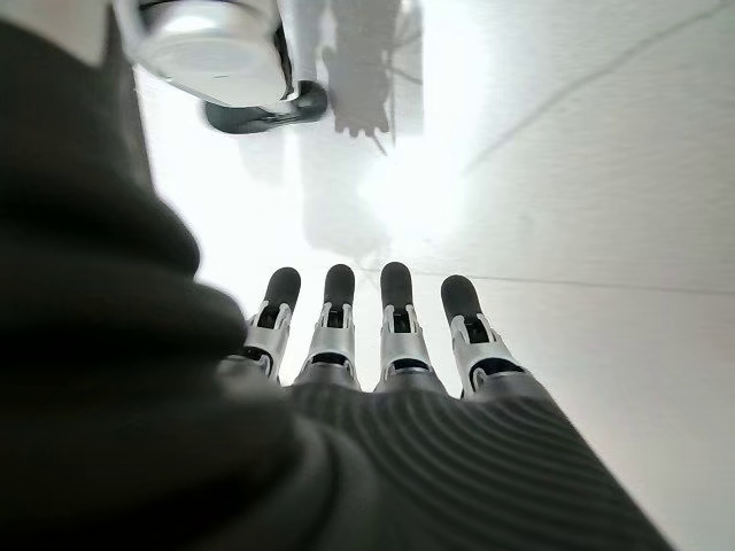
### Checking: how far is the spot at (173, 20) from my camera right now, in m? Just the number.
0.197

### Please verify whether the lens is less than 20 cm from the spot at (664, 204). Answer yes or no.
No.

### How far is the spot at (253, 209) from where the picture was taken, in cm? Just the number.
59.6

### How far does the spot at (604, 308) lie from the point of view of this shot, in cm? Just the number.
54.7

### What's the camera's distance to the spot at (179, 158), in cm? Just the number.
57.9

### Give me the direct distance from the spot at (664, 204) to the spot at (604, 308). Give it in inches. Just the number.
6.8

